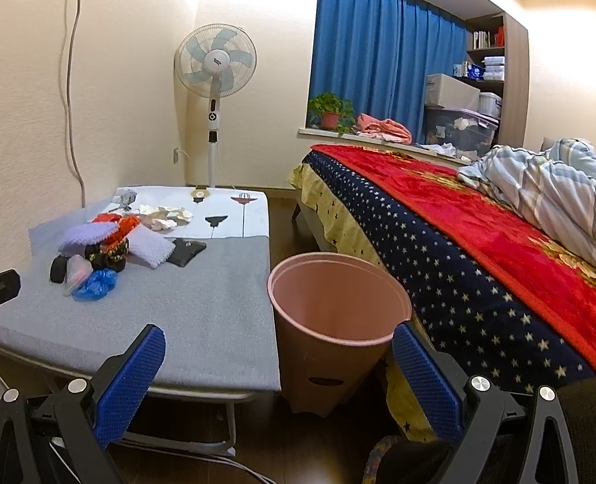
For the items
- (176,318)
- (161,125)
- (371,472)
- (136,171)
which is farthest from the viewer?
(161,125)

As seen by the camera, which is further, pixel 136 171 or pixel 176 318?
pixel 136 171

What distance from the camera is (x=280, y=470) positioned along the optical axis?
401mm

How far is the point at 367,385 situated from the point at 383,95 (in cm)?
246.9

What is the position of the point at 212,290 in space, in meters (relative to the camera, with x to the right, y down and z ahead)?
(-0.128, 0.074, 0.402)

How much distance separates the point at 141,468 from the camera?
335 millimetres

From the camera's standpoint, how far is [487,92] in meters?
2.082

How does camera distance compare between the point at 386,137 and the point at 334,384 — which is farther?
the point at 386,137

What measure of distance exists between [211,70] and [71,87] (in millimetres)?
949

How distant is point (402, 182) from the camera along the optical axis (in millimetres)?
656

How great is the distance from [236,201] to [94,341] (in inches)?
22.12

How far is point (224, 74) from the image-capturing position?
4.141ft

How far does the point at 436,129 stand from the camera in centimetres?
228.8

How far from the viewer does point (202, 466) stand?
37.9cm

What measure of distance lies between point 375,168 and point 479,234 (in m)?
0.444

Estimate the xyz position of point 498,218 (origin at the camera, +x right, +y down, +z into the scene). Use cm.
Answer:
(47.6, -5.9, 53.3)

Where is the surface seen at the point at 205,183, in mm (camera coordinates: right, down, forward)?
(-621, -398, 1793)

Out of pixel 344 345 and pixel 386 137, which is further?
pixel 386 137

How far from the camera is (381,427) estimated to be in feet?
1.652

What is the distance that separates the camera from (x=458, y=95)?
2.037 metres

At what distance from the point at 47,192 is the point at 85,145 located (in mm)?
193

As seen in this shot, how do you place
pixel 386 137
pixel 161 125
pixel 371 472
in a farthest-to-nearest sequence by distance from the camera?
pixel 386 137 > pixel 161 125 > pixel 371 472

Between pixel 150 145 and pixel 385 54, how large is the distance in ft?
7.407
